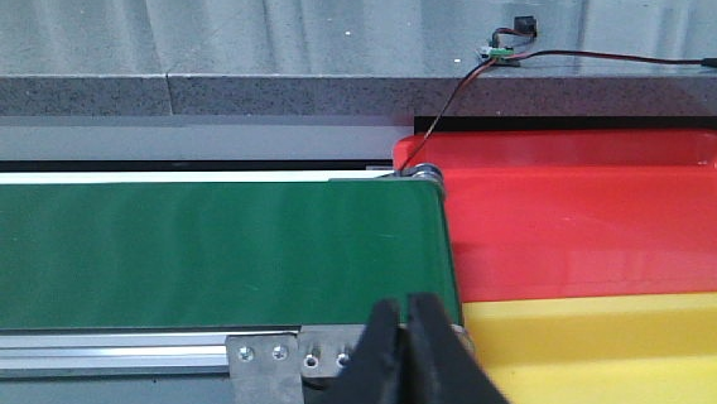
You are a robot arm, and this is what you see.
[INFO] lateral and vertical TCP move to the yellow tray seen at <674, 393>: Right by 6 inches, then down by 6 inches
[INFO] distance from camera to the green conveyor belt seen at <142, 254>: 13 inches
[INFO] the green conveyor belt seen at <142, 254> lateral side relative to the gripper: Left
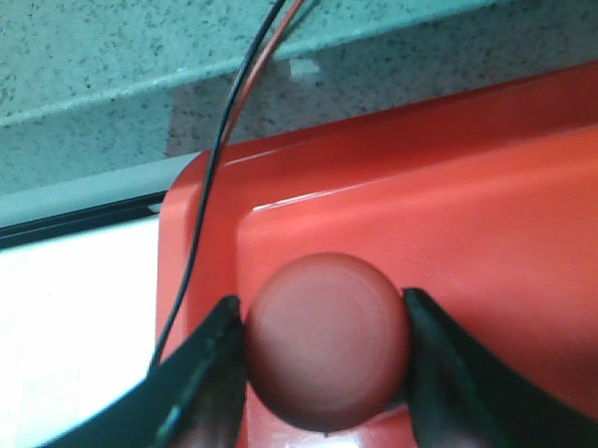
[INFO] distance from camera to the red tray seen at <494, 199>: 8 inches
[INFO] the red tray seen at <494, 199> lateral side relative to the gripper: Right
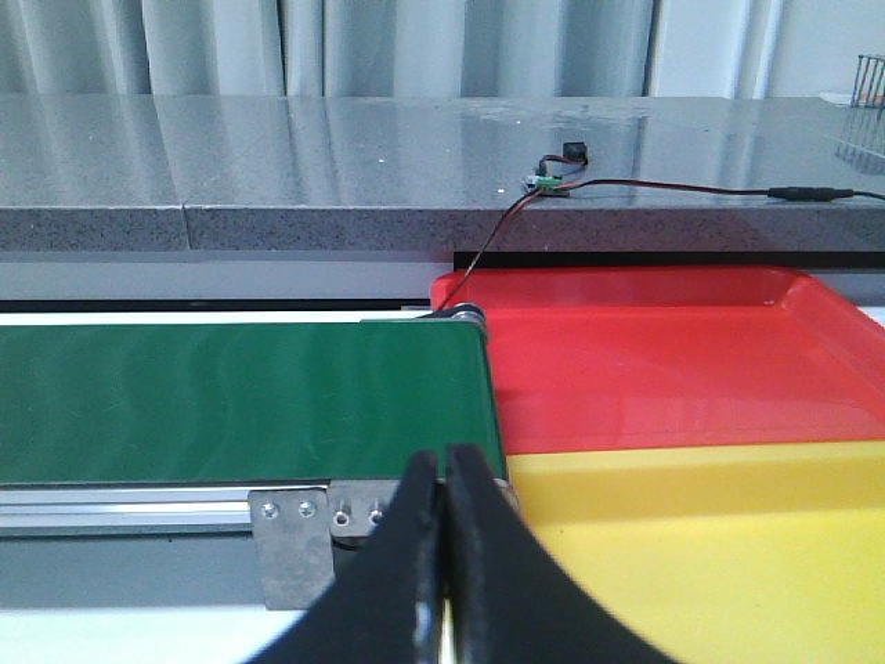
[INFO] distance from camera to the yellow tray seen at <736, 554>: 13 inches
[INFO] the red tray seen at <618, 358> lateral side relative to the gripper: Right
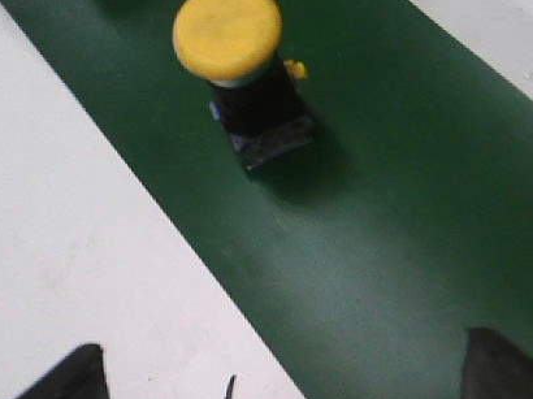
[INFO] distance from camera to the round yellow cap seen at <226, 27>: 7 inches
[INFO] the round yellow cap seen at <226, 27> lateral side relative to the gripper: Left
